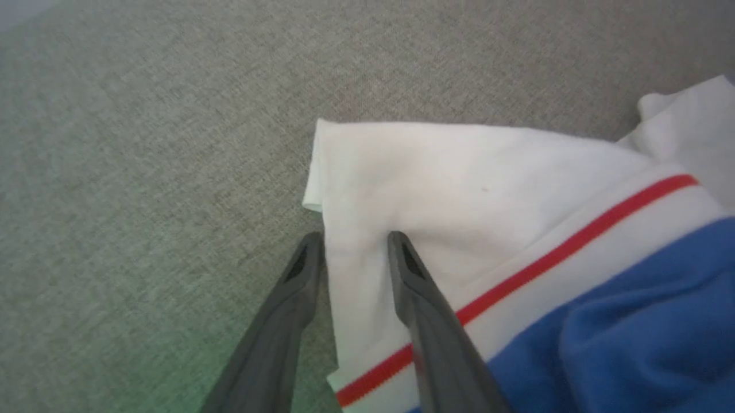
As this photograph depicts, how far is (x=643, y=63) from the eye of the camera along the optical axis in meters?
0.165

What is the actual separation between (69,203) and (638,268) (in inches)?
7.94

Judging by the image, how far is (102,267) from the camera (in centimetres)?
8.9

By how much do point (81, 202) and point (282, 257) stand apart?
0.075 metres

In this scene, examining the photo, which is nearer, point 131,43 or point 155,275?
point 155,275

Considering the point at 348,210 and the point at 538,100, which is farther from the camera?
the point at 538,100

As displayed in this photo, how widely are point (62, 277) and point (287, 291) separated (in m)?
0.077

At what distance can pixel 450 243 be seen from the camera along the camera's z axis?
0.101 metres

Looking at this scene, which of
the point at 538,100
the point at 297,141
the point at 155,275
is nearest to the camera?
the point at 155,275

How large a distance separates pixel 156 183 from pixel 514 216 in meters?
0.131

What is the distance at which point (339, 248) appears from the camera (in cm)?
9.5

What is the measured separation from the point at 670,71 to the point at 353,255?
233 mm

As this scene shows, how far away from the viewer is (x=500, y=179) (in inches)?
4.32

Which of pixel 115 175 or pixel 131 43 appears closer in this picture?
pixel 115 175

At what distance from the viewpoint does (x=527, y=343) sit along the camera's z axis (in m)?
0.091

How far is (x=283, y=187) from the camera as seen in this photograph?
10.5 centimetres

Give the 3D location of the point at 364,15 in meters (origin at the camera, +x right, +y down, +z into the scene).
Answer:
(-0.001, -0.097, 0.148)

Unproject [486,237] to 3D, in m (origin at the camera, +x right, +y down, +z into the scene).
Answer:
(0.043, 0.013, 0.102)

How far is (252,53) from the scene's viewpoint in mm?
131

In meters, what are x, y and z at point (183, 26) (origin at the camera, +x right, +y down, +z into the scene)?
(-0.089, -0.085, 0.135)

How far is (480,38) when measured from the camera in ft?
0.494

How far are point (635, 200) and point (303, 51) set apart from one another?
5.97 inches

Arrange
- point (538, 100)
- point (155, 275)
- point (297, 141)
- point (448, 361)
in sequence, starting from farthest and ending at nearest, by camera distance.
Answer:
point (538, 100) → point (297, 141) → point (155, 275) → point (448, 361)
